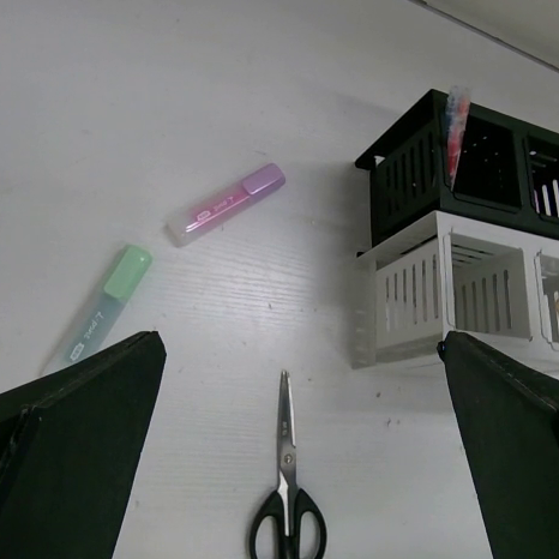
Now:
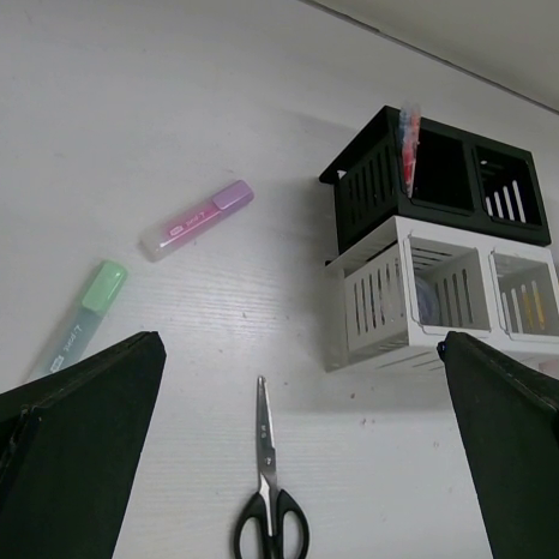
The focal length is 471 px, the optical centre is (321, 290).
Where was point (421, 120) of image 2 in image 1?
[470, 106]
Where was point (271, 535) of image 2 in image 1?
[288, 535]
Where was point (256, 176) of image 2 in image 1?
[288, 160]
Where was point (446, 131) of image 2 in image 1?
[496, 118]
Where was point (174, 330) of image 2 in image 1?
[197, 319]
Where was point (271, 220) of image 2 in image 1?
[303, 206]
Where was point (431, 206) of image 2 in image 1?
[475, 202]
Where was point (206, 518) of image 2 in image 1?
[223, 514]
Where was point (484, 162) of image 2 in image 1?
[533, 153]
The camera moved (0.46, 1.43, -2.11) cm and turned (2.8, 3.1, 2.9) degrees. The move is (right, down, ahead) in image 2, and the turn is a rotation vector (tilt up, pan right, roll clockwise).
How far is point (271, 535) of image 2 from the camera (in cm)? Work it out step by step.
Match in image 1: (288, 535)
Lens distortion: small
Without the rotation = (288, 535) rotated by (-2.8, -3.1, -2.9) degrees = (274, 568)
Disparity in y = 568 - 535 = 33 px
Pixels from centre = 568 - 290 = 278 px
Depth = (focal length * move down - pixels from centre * move ahead) / disparity = (471 * 1.43 - 278 * (-2.11)) / 33 = (673.53 - (-586.58)) / 33 = 1260.11 / 33 = 38.2 cm
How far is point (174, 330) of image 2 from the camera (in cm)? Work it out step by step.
Match in image 1: (197, 319)
Lens distortion: small
Without the rotation = (197, 319) rotated by (-2.8, -3.1, -2.9) degrees = (171, 350)
Disparity in y = 350 - 330 = 20 px
Pixels from centre = 350 - 290 = 60 px
Depth = (focal length * move down - pixels from centre * move ahead) / disparity = (471 * 1.43 - 60 * (-2.11)) / 20 = (673.53 - (-126.6)) / 20 = 800.13 / 20 = 40.0 cm
